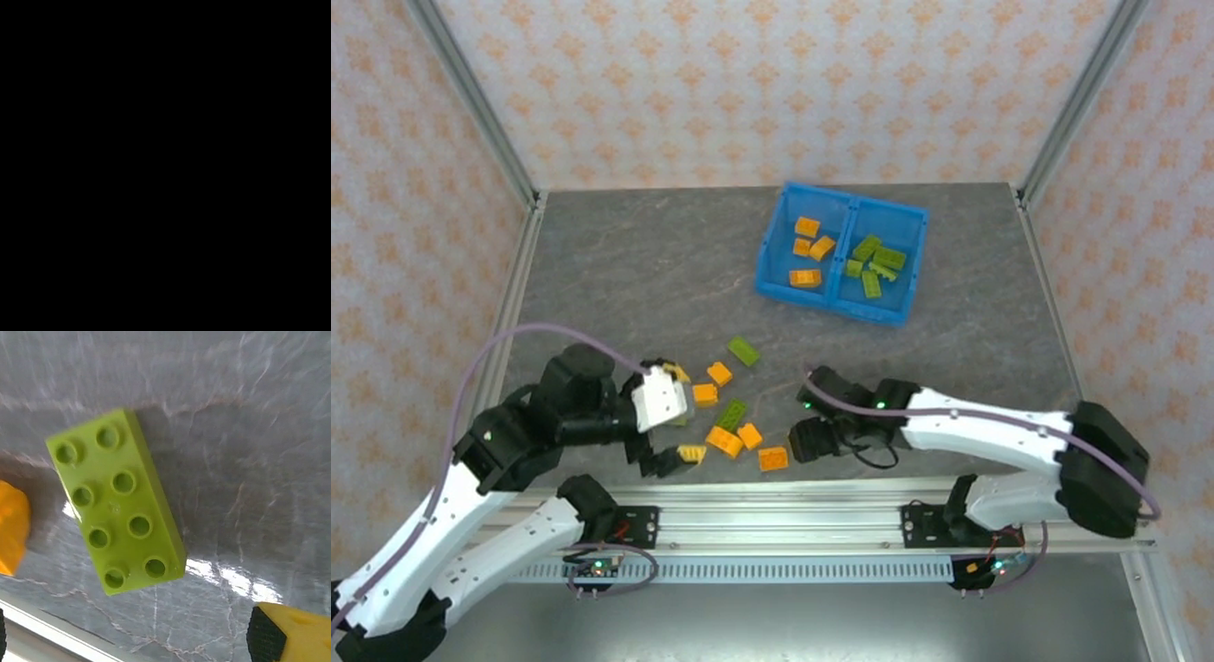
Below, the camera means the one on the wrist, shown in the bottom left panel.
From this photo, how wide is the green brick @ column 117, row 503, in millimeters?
33
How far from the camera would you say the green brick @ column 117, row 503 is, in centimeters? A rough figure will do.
12
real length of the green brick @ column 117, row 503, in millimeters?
63
